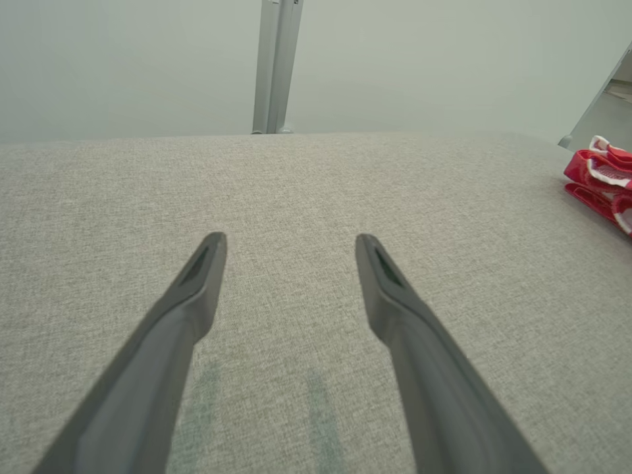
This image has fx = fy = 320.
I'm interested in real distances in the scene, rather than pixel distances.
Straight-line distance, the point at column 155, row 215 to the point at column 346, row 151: 9 inches.
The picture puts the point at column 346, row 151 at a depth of 14 inches.
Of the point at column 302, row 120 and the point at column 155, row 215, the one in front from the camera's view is the point at column 155, row 215.
